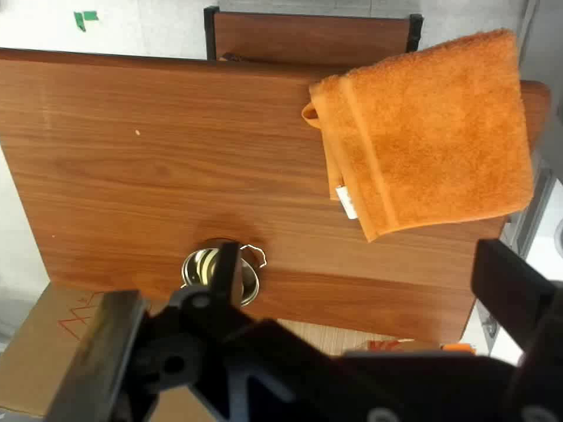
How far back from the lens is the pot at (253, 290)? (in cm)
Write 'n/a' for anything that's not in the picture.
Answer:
54.0 centimeters
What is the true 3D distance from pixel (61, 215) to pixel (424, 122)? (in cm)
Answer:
46.5 centimeters
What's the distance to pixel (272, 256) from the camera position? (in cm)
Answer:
54.2 centimeters
